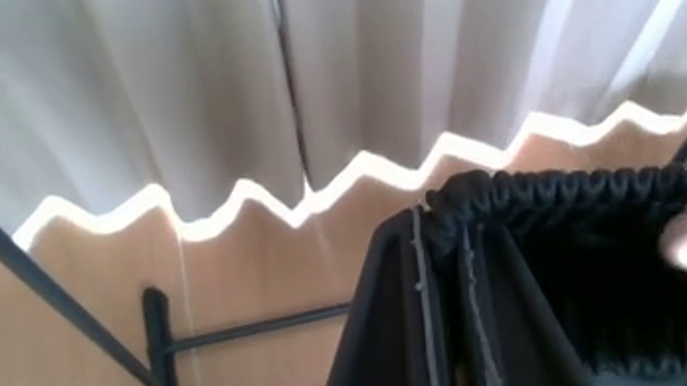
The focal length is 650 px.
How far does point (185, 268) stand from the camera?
1225 millimetres

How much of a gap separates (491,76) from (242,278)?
1.896 ft

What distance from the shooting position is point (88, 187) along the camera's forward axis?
1152 mm

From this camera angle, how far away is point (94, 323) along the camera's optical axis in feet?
2.568

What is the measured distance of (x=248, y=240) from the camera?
1.247 m

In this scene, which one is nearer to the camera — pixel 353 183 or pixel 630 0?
pixel 630 0

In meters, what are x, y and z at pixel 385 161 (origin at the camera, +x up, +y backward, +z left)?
(0.060, -1.275, -0.084)

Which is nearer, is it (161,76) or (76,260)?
(161,76)

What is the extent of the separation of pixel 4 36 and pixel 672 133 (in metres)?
1.183

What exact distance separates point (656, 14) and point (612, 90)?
0.635ft

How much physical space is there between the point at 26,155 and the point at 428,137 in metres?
0.682

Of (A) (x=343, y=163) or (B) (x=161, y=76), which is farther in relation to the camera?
(A) (x=343, y=163)

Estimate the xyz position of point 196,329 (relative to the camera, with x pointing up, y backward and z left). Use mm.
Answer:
(-249, -1162, 263)

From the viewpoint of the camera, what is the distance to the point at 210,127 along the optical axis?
3.586 feet

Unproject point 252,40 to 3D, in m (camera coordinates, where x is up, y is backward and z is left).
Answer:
(0.213, -0.944, 0.126)

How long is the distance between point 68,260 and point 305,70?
600 millimetres

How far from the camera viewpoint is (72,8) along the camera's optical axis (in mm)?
853

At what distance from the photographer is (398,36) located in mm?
996

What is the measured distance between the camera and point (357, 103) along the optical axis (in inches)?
44.02

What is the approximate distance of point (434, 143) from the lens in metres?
1.253

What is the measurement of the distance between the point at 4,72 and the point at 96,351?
50.7cm
